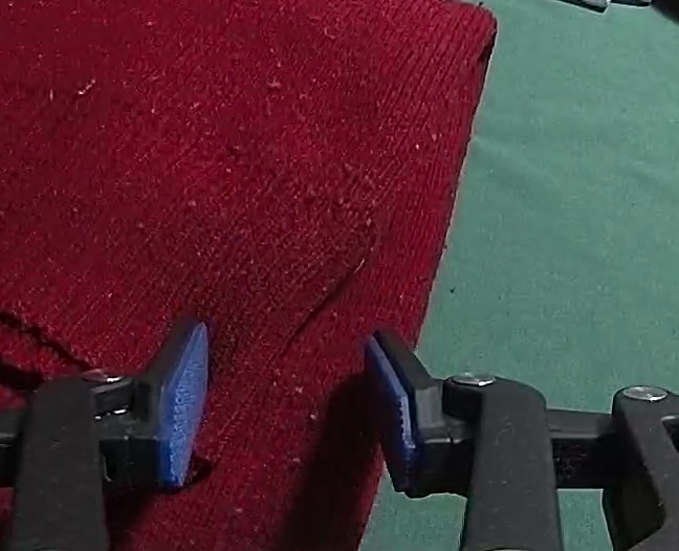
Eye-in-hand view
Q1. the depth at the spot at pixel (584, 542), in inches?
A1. 6.4 in

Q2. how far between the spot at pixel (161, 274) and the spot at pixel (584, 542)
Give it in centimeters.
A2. 11.2 cm

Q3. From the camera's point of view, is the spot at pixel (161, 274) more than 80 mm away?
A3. Yes

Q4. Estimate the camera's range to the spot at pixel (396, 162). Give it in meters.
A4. 0.196 m

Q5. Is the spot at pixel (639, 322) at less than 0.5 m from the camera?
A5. Yes

